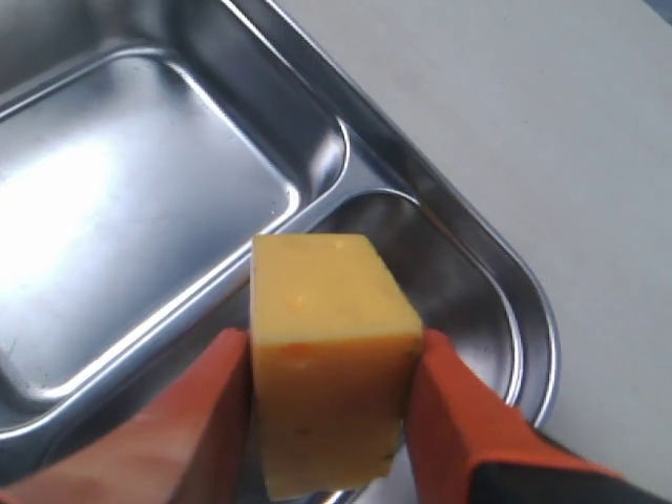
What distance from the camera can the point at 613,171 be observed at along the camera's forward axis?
0.262m

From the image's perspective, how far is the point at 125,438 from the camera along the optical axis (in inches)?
2.88

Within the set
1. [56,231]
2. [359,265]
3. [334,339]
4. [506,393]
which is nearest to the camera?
[334,339]

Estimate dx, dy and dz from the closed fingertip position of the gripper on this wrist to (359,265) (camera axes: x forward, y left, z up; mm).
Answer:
(2, -6, 24)

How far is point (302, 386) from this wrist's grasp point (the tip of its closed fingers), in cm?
2.2

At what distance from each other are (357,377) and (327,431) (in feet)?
0.054

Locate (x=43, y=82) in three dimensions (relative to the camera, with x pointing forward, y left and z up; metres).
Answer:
(0.207, 0.115, 0.059)

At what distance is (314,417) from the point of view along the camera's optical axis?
0.345ft

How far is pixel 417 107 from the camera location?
0.248 m

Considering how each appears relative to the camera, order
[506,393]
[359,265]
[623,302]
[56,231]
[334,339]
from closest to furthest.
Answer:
[334,339], [359,265], [506,393], [56,231], [623,302]

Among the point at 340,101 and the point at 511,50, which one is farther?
the point at 511,50

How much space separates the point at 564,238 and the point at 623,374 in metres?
0.063

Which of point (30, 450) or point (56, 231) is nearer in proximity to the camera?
point (30, 450)

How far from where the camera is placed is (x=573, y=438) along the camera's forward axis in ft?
0.689

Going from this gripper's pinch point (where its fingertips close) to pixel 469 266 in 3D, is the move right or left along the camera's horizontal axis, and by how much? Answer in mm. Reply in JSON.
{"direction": "right", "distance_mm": 45}

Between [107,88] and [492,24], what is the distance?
0.195 metres

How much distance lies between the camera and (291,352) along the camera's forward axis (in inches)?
3.71

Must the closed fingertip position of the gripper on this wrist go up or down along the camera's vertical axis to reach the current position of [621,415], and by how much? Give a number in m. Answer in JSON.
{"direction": "down", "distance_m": 0.045}

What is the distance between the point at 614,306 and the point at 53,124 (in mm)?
250

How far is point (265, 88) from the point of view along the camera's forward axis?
19.8 centimetres

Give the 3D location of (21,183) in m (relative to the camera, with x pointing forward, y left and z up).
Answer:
(0.194, 0.116, 0.017)

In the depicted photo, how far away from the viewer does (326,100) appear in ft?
0.594

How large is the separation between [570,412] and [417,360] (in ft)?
0.473

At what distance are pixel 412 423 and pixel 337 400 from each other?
0.019 m

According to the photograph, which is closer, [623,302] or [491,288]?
[491,288]

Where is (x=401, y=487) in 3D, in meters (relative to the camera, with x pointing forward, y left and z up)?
(0.186, -0.024, -0.092)

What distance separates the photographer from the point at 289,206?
0.703 ft
